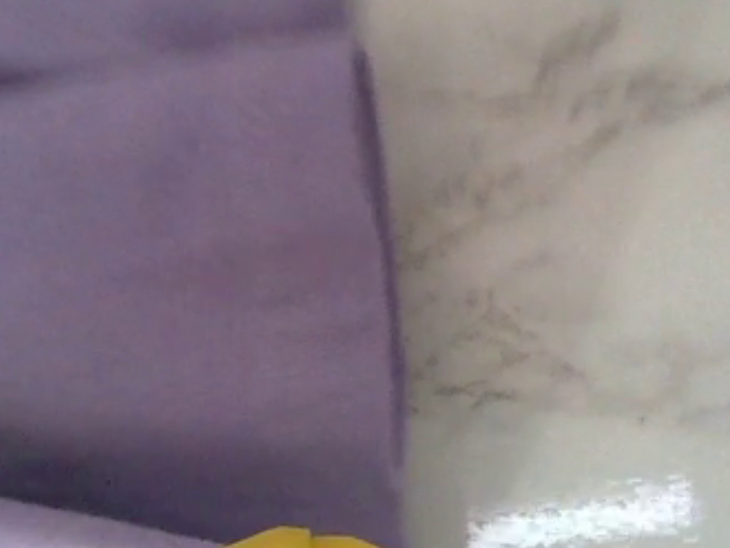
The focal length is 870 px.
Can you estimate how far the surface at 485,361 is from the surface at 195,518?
0.065 m
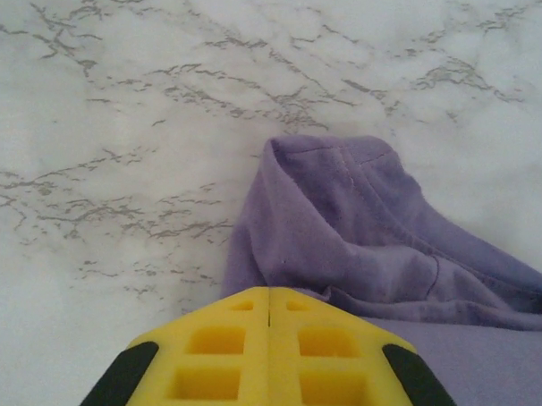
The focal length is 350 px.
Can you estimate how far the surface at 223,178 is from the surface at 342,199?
0.048 m
